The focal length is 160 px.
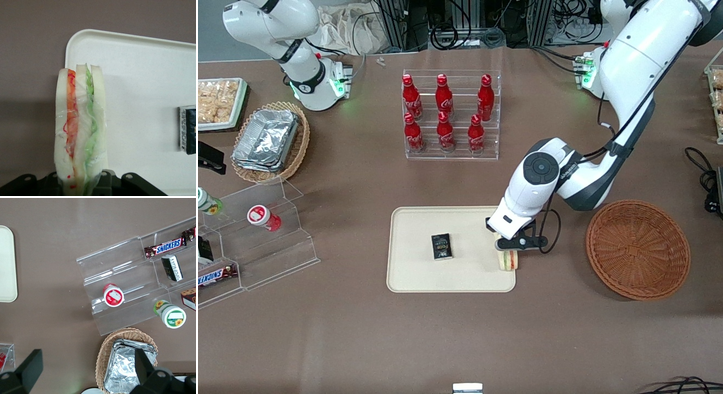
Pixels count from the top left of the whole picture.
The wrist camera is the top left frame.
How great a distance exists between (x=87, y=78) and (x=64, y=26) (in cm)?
11.8

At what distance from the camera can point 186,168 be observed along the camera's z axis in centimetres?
26.8

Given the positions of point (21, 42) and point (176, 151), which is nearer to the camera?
point (21, 42)

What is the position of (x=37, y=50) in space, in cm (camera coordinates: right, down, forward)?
(-8.7, -6.8, 23.1)

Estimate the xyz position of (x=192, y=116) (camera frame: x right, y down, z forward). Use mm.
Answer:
(146, 29, 238)

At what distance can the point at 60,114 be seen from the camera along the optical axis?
142 mm

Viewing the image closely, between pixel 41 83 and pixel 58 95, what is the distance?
9.9 centimetres

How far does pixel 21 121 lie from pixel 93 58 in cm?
14.0

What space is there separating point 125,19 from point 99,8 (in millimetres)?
44

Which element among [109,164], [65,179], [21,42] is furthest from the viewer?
[109,164]

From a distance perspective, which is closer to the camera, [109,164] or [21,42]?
[21,42]

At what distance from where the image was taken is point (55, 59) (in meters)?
0.235

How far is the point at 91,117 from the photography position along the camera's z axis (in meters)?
0.142

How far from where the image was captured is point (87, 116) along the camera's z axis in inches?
5.56

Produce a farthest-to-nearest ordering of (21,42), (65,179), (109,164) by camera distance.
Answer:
(109,164)
(21,42)
(65,179)

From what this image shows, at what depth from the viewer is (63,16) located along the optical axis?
233 mm

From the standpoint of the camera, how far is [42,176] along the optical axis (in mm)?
241

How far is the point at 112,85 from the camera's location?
24.5 centimetres

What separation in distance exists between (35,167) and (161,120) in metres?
0.210

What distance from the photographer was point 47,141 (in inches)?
9.44

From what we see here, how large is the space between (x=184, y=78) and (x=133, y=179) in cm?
21.7

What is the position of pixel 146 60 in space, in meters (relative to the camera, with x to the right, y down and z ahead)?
(0.078, -0.060, 0.250)
